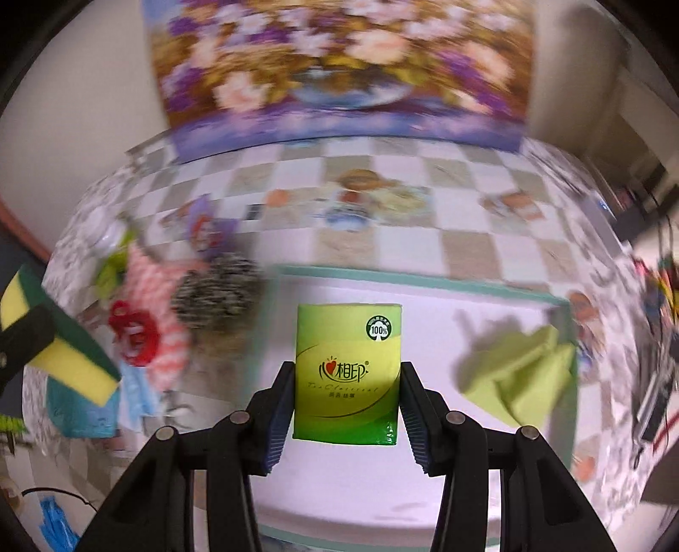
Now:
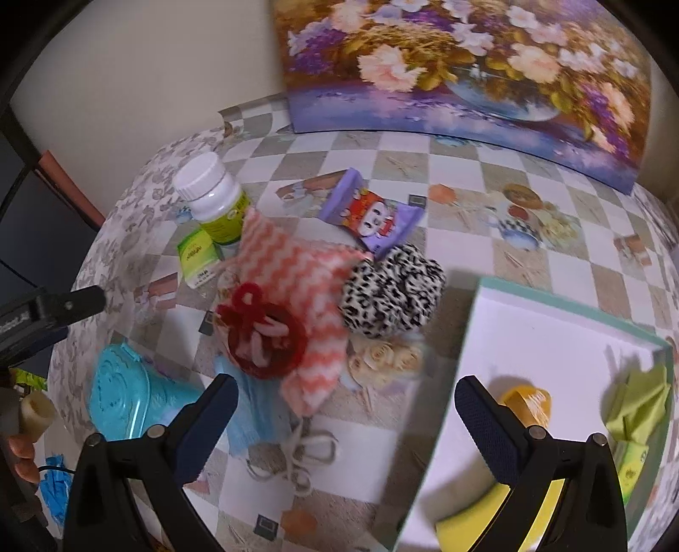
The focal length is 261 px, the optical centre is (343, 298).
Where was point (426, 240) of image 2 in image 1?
[253, 242]
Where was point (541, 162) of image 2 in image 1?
[397, 141]
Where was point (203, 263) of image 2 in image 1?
[111, 289]
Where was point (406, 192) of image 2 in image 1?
[246, 203]
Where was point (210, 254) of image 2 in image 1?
[114, 282]
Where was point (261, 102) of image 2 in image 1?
[156, 139]
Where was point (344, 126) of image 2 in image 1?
[215, 151]
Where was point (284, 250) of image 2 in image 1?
[146, 273]
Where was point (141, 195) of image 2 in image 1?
[74, 235]
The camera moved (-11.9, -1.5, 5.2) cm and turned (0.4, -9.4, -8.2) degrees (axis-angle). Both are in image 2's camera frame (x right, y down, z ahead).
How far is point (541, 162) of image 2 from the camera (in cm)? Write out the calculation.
In image 1: (397, 141)
Lens distortion: too large to triangulate
Estimated depth ≈ 25.0 cm
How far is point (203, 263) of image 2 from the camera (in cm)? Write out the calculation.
In image 1: (111, 289)
Lens distortion: too large to triangulate
Estimated depth ≈ 23.9 cm
